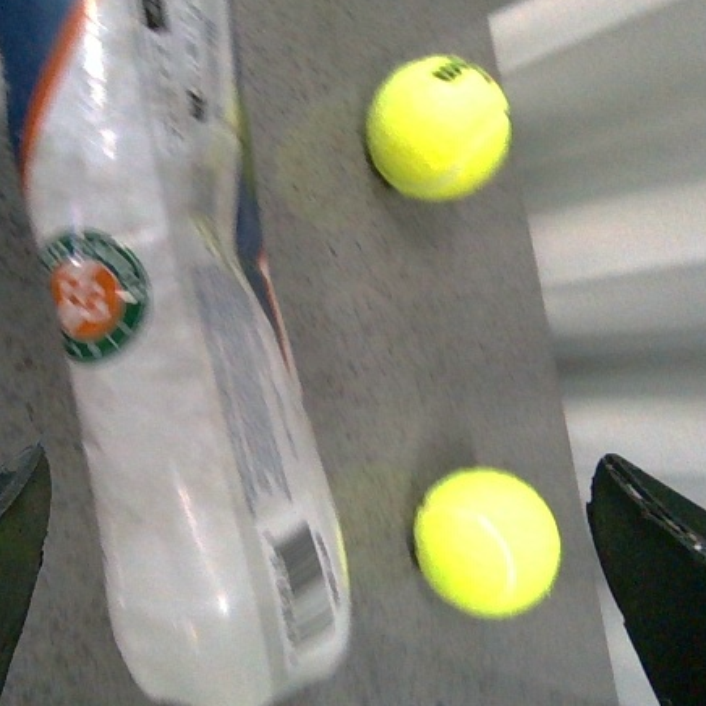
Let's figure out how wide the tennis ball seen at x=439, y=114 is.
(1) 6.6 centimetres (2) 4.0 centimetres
1
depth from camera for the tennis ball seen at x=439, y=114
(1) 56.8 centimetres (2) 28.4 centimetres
2
